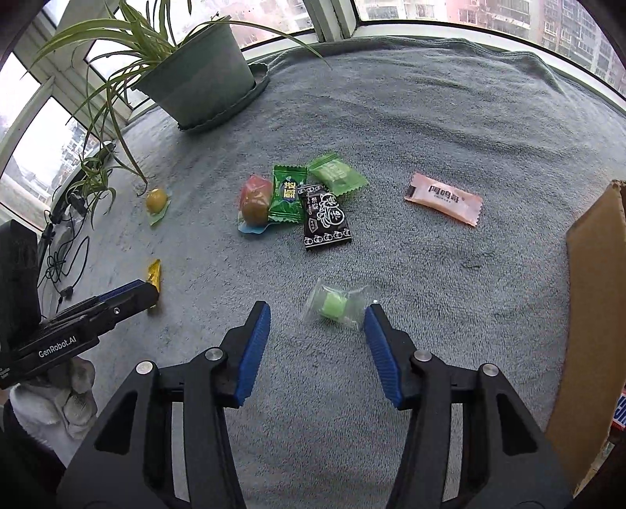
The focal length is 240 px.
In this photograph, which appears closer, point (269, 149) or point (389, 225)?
point (389, 225)

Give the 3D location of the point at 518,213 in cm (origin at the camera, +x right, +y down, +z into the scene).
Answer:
(13.2, -2.2, 11.3)

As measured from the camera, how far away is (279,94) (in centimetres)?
24.2

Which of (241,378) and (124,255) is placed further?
(124,255)

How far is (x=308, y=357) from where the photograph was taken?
125 mm

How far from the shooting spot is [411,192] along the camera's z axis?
0.143m

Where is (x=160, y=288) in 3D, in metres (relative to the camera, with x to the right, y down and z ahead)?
(-0.140, 0.037, 0.185)

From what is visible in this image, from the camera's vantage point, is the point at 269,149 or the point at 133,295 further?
the point at 269,149

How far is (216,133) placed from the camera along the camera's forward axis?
25.1 centimetres

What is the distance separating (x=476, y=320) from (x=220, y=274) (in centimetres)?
16.9

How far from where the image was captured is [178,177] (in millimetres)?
242

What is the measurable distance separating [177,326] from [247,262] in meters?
0.082

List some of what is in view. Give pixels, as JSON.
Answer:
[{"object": "cardboard box", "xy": [590, 305]}, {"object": "clear-wrapped green candy", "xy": [335, 305]}]

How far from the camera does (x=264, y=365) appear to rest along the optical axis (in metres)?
0.132

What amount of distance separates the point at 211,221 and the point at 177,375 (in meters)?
0.148

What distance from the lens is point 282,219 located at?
159mm

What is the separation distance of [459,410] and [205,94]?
1.177 feet

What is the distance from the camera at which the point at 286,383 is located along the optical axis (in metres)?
0.123
